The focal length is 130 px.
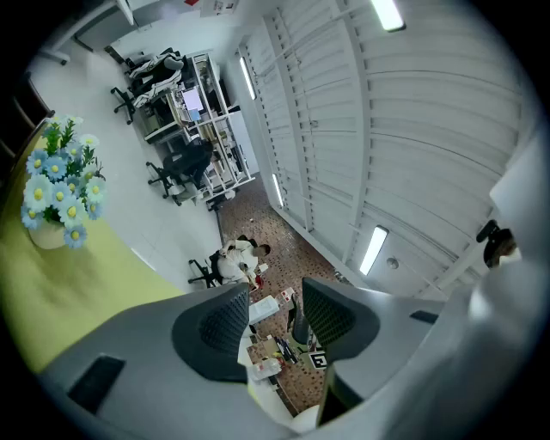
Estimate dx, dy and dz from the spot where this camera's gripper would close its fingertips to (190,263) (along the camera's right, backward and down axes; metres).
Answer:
(-1.346, -1.608, 0.652)

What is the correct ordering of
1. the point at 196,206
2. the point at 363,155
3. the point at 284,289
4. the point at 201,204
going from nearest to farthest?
1. the point at 363,155
2. the point at 284,289
3. the point at 196,206
4. the point at 201,204

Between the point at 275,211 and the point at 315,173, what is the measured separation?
2.678 meters

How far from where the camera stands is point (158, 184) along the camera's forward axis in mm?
1699

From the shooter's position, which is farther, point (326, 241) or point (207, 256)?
point (326, 241)

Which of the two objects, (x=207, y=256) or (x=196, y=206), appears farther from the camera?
(x=196, y=206)

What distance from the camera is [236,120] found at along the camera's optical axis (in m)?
4.837

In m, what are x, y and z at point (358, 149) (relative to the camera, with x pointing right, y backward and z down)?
(1.082, -1.437, -0.914)

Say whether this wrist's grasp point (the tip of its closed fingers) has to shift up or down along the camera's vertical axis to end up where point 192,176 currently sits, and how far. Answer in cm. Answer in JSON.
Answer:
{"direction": "up", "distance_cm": 73.0}

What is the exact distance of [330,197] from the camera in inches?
103.59

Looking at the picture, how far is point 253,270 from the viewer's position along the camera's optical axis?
6.908ft

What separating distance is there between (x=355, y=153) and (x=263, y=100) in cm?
288.9

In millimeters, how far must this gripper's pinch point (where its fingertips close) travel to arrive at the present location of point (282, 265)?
3461

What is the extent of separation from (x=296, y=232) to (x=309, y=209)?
0.933m

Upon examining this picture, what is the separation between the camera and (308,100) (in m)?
1.766

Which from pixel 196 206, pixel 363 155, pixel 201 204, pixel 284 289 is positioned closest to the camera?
pixel 363 155

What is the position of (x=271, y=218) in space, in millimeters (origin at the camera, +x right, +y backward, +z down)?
(-197, -4830, 36)

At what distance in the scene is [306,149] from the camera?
8.298 ft

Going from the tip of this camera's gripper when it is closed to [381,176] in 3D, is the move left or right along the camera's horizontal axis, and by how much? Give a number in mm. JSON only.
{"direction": "right", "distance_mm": 1434}

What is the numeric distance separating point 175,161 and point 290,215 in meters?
3.773

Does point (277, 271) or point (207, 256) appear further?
point (277, 271)

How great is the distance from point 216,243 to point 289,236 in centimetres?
224.3

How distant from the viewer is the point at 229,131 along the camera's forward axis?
10.020 feet

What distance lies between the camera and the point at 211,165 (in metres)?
2.937

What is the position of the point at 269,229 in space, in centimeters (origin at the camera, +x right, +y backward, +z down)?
(-27.1, -445.5, 39.1)

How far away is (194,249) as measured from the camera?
2.112m

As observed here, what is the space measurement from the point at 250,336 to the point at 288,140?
176.33 inches
